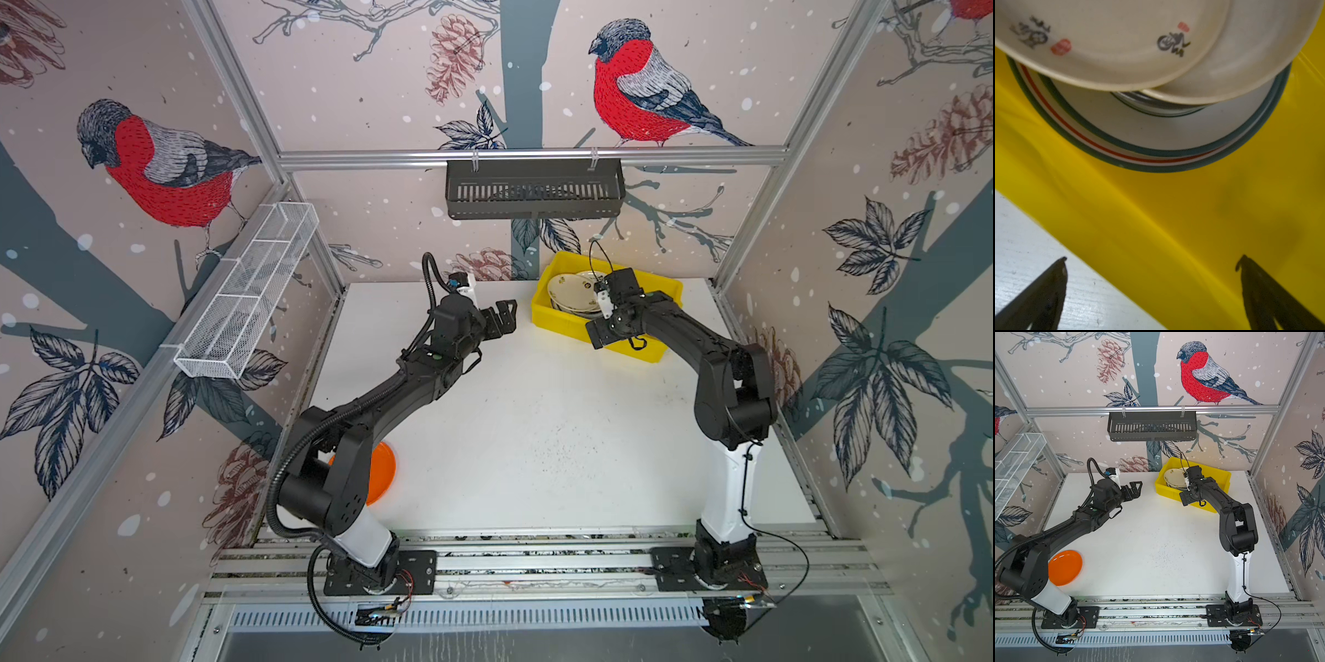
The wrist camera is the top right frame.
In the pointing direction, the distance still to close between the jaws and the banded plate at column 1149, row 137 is 2.2 in.
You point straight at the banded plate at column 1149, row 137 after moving 0.1 in to the left and 1.8 in up.
